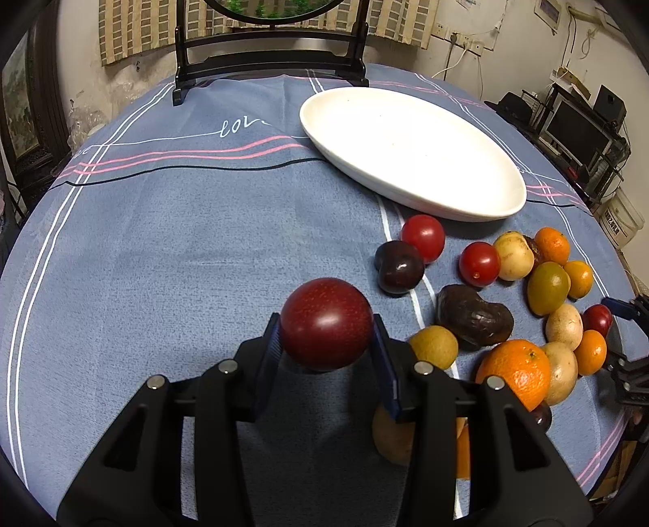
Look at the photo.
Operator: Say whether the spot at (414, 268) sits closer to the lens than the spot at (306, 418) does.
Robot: Nope
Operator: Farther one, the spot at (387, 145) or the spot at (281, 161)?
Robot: The spot at (387, 145) is the farther one.
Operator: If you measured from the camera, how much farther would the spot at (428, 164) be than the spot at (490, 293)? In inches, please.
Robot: It's 3.1 inches farther away.
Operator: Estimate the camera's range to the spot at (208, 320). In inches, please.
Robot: Its depth is about 4.7 inches.
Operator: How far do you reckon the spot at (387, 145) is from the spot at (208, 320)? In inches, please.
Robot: Estimated: 9.2 inches.
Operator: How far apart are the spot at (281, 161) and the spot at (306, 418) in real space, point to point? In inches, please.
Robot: It's about 7.5 inches.
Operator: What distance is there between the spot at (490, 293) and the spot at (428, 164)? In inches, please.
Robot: About 5.8 inches.
